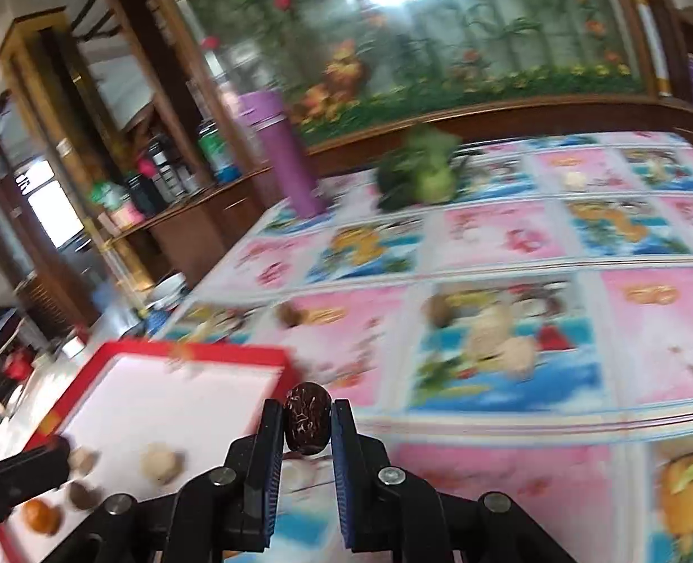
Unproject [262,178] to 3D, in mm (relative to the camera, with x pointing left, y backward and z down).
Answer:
(355, -1441, -455)

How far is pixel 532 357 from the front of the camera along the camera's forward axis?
0.569 ft

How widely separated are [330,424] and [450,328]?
0.151 meters

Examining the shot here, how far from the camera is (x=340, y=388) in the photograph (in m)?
0.227

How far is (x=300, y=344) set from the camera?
282mm

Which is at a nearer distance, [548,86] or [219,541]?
[219,541]

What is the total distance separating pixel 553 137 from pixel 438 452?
54.1cm

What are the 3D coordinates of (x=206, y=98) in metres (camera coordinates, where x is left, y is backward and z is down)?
(0.580, -1.280, -0.823)

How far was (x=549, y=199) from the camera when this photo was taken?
34.9 centimetres

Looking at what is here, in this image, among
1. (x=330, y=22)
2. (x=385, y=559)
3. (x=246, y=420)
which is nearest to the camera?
(x=385, y=559)

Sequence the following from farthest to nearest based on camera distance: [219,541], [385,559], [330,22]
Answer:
[330,22] → [385,559] → [219,541]

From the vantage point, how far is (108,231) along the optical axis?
67.16 inches

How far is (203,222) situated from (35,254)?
2609 mm

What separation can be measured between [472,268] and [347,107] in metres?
1.179

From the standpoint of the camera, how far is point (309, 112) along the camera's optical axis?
1.270 m

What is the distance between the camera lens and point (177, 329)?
361 millimetres

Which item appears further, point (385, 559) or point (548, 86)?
point (548, 86)

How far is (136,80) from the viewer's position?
12.435 ft

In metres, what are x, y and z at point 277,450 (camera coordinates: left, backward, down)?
(0.019, -0.088, 0.048)

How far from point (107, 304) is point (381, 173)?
385.9cm

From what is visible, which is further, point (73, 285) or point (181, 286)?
point (73, 285)

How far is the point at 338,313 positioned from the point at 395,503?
0.233m

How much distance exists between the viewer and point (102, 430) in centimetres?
24.1
